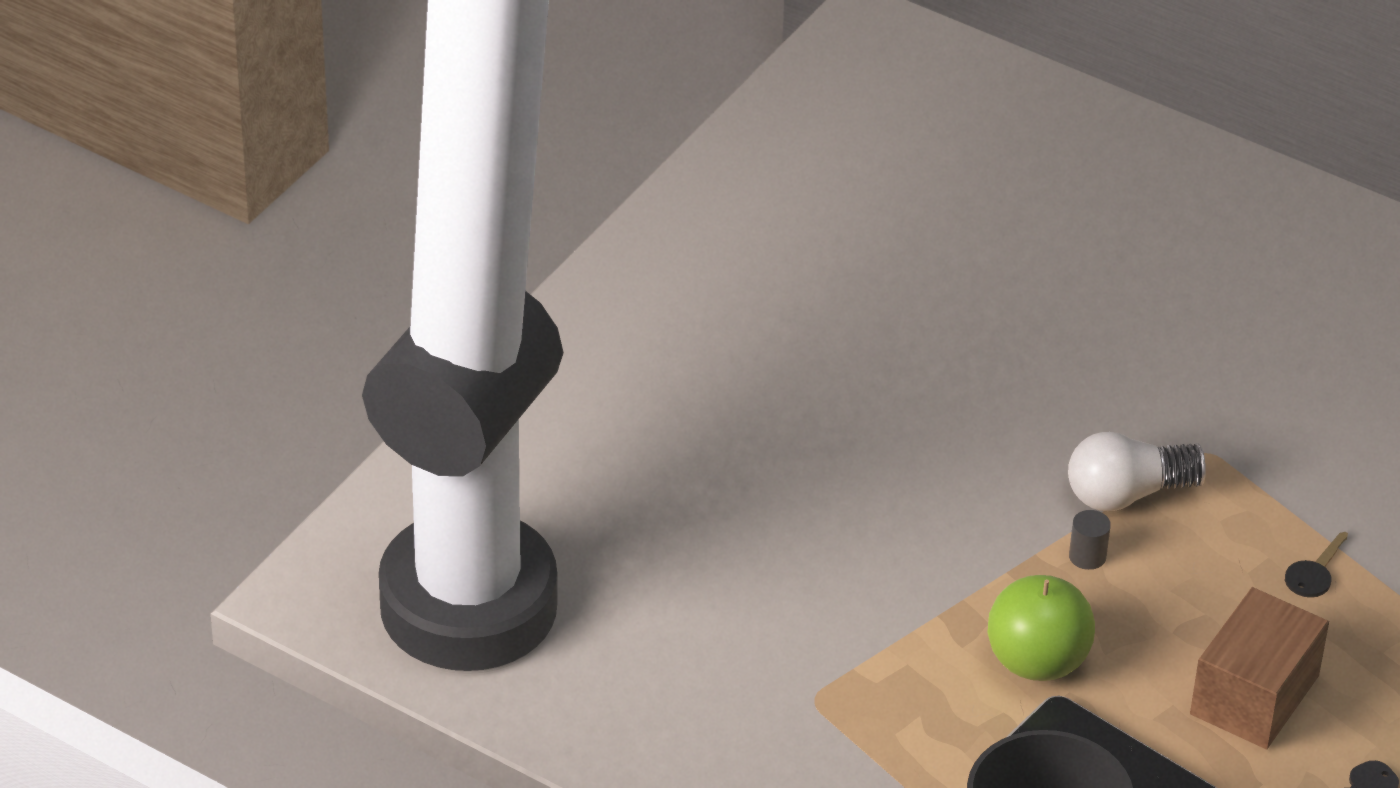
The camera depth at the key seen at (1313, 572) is 2.4 m.
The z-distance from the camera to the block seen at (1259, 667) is 2.3 m.
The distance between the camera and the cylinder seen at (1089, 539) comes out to 2.4 m.
